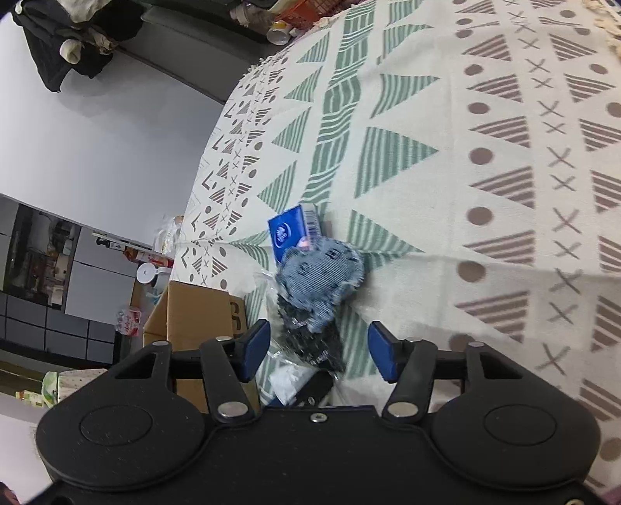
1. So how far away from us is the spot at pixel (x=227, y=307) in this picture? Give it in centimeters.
Approximately 31.1 centimeters
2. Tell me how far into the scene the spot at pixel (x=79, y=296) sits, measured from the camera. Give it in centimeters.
Approximately 185.9 centimeters
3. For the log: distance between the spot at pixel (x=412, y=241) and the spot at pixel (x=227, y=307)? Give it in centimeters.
Approximately 21.5 centimeters
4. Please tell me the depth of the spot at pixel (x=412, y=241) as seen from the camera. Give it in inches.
Approximately 7.6 inches
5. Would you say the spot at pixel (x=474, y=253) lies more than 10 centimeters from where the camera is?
Yes
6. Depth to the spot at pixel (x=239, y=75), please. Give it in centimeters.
Approximately 122.0 centimeters
